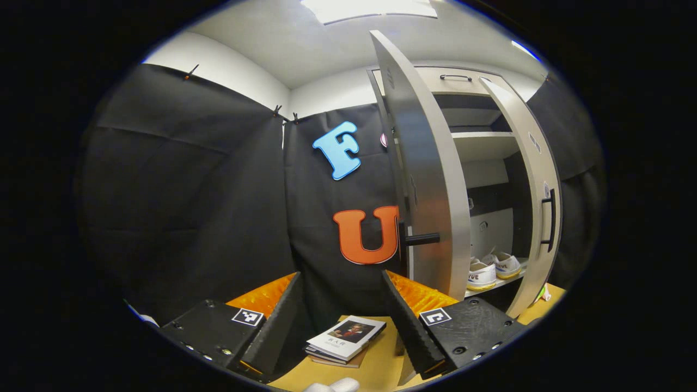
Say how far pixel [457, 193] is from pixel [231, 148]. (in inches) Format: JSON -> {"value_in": 32.5}
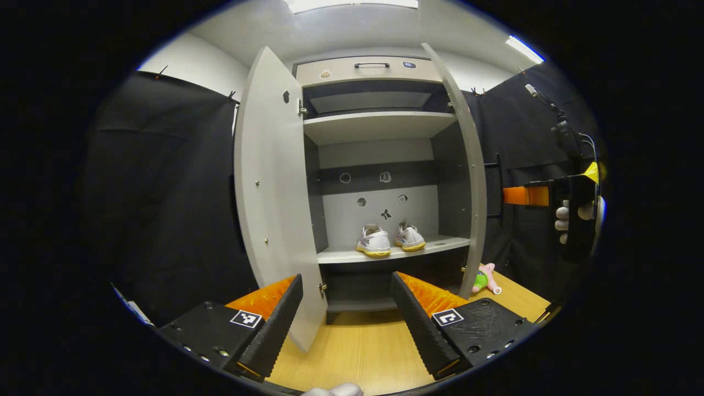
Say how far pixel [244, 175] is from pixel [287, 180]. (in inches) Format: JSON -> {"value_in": 5.4}
